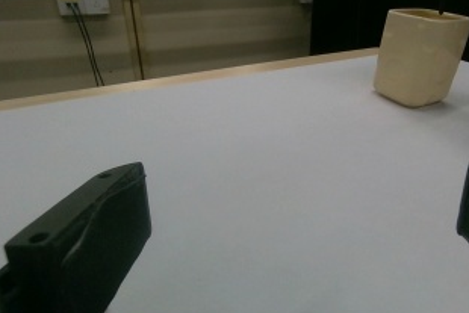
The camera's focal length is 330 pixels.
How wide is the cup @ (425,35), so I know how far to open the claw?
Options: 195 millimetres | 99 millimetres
99 millimetres
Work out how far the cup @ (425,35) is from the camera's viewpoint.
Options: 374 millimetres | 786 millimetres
374 millimetres
